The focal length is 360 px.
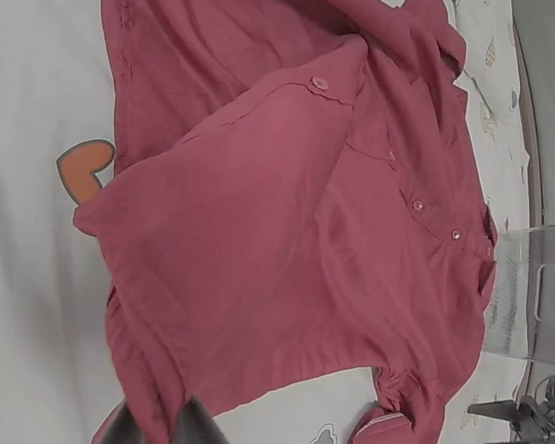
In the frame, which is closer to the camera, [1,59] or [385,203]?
[1,59]

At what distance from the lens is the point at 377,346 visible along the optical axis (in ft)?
1.137

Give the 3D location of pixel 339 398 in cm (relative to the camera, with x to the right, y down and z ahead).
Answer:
(6.5, 16.4, 33.5)

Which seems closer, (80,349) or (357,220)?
(80,349)

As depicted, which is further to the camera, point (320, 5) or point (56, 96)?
point (320, 5)

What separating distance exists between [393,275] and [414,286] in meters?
0.053

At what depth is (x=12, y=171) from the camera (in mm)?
152

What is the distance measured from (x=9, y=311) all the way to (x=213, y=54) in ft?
0.688

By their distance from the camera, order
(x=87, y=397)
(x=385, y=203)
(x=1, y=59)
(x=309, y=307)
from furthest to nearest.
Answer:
(x=385, y=203) → (x=309, y=307) → (x=87, y=397) → (x=1, y=59)

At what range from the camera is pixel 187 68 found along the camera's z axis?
0.225 meters

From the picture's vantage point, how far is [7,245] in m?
0.149

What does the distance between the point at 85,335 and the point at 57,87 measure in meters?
0.145

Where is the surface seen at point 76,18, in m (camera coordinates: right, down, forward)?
(-0.116, -0.127, 0.179)

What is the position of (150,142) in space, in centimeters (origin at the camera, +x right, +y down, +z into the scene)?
(-7.4, -4.8, 20.5)

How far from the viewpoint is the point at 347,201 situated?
12.55 inches

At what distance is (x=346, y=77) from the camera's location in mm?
266

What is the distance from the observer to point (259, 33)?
274mm

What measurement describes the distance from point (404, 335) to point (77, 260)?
0.322 meters

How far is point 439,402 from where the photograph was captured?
438 mm

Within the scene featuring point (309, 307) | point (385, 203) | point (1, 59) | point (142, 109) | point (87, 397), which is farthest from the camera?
point (385, 203)

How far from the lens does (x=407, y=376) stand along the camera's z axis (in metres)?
0.386

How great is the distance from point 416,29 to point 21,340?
1.550 feet

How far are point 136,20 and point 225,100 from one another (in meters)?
0.080
